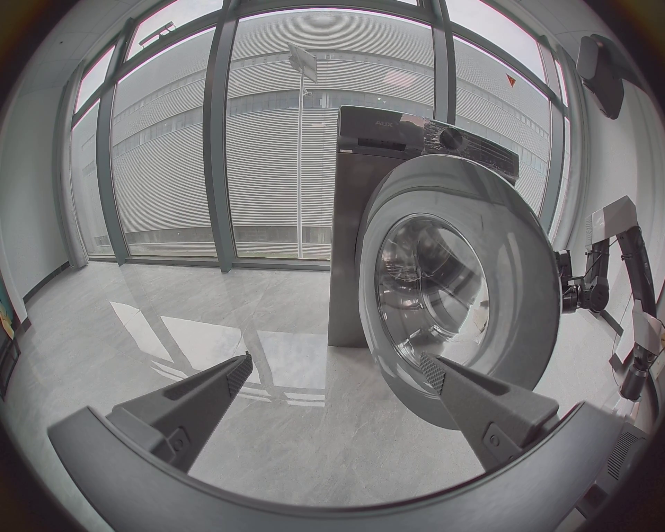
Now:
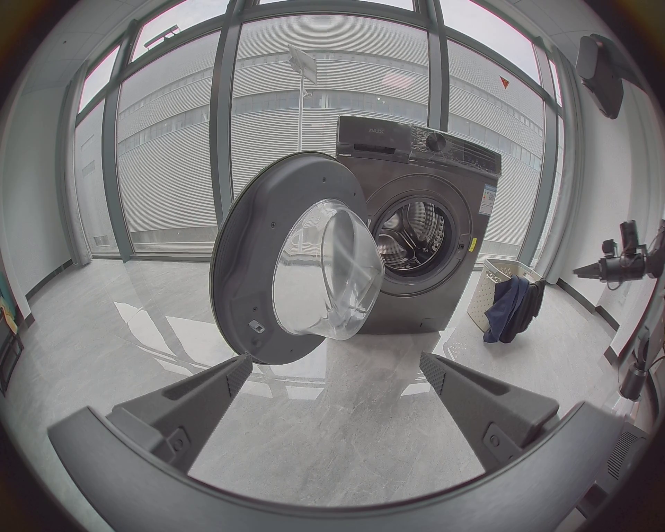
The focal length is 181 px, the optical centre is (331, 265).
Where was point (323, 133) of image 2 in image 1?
[324, 132]
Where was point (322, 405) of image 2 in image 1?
[322, 428]
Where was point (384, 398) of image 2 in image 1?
[388, 419]
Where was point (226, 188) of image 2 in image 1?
[220, 190]
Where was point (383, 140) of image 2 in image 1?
[392, 134]
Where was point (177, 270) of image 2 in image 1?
[172, 275]
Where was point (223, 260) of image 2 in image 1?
moved
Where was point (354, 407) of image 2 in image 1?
[356, 430]
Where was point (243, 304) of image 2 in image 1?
moved
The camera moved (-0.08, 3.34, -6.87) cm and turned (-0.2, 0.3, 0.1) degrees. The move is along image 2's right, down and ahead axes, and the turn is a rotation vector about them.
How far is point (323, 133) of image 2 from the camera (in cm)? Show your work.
Same point in image 1: (324, 132)
Lens distortion: too large to triangulate
Depth by eye: about 103.2 cm
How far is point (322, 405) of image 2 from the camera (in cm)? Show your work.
Same point in image 1: (322, 428)
Lens distortion: too large to triangulate
Depth by eye: about 51.0 cm
